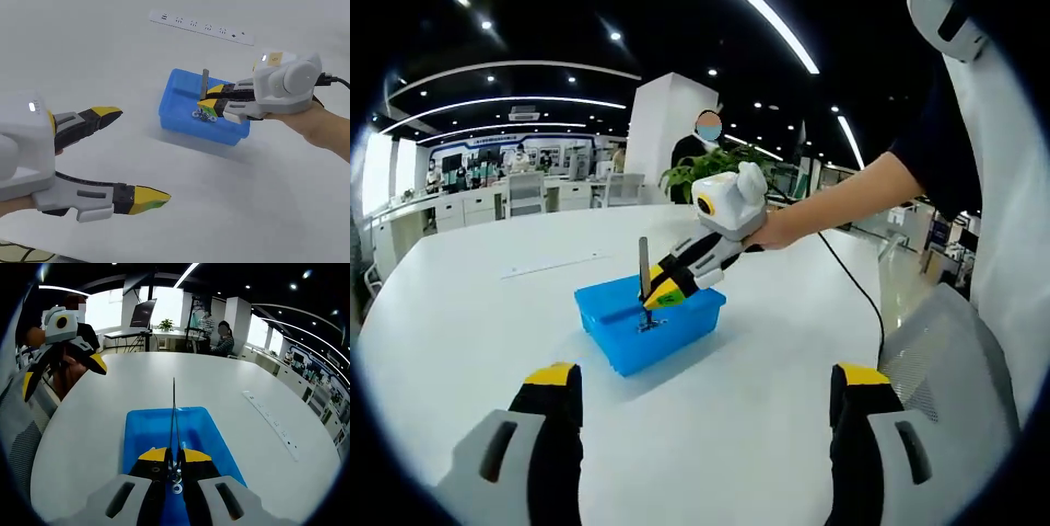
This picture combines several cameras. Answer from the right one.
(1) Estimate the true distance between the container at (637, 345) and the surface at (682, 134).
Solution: Best guess: 3578 mm.
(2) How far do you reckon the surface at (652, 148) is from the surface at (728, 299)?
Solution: Approximately 3248 mm.
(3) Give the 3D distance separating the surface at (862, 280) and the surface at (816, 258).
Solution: Estimated: 197 mm.
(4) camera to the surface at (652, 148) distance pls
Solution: Depth: 3024 mm.
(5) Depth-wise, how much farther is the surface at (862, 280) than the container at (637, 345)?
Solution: Around 385 mm deeper.
